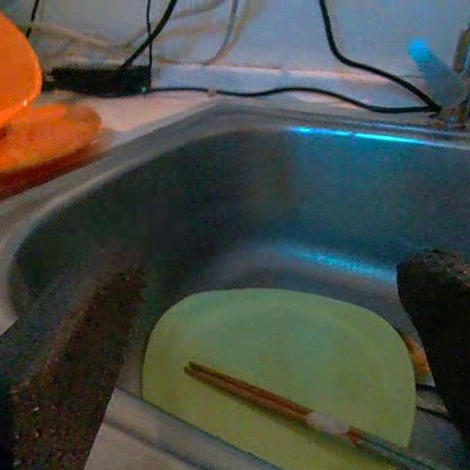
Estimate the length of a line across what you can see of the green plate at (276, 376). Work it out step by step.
Actual size ≈ 22.7 cm
Edge pixels: (148, 343), (415, 412)
Apparent size = sqrt((415 - 148)^2 + (412 - 343)^2) = 276 px
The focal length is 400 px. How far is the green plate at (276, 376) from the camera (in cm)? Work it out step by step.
Depth = focal length * actual size / apparent size = 400 * 22.7 / 276 = 32.9 cm
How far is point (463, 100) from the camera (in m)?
0.37
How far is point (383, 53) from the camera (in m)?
0.43
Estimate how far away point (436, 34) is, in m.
0.40
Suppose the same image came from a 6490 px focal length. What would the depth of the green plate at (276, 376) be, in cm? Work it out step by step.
Depth = focal length * actual size / apparent size = 6490 * 22.7 / 276 = 533.8 cm
